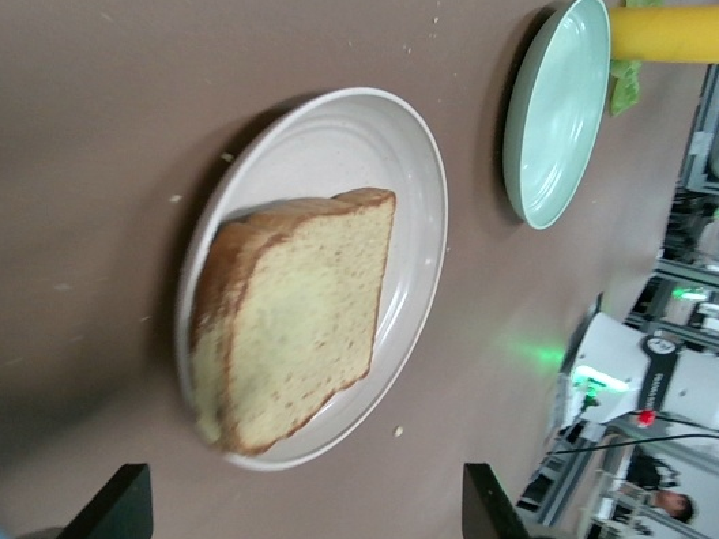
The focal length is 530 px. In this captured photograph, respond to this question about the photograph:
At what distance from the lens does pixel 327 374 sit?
0.928ft

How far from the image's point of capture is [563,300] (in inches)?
30.43

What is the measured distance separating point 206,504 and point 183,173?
0.178 meters

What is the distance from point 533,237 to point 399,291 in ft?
0.923

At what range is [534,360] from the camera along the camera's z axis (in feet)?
2.415

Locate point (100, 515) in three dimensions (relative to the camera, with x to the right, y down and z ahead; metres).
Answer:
(-0.060, 0.057, 0.118)

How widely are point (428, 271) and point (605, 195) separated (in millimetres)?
554

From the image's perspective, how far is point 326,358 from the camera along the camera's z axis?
27.7cm

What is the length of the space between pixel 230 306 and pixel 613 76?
61.6 centimetres

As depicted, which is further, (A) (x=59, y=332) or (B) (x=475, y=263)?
(B) (x=475, y=263)

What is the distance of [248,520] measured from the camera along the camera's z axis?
1.022ft

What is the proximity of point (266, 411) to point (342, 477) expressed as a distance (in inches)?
7.20

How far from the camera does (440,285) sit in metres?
0.431

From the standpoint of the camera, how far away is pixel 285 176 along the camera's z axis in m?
0.250

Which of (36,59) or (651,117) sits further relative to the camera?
(651,117)

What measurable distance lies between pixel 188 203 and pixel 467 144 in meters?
0.245

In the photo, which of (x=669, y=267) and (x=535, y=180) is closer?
(x=535, y=180)

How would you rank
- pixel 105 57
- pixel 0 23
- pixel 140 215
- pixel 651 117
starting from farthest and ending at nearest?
1. pixel 651 117
2. pixel 140 215
3. pixel 105 57
4. pixel 0 23

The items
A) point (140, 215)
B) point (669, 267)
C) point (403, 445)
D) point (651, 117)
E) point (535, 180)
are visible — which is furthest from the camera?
point (669, 267)

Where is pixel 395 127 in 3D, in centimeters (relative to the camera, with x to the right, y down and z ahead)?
(2.0, -7.9, 29.5)

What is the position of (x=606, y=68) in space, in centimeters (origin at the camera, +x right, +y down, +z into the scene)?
(24.5, -20.0, 53.2)

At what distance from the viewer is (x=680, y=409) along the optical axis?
846 millimetres

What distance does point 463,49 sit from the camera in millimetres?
356
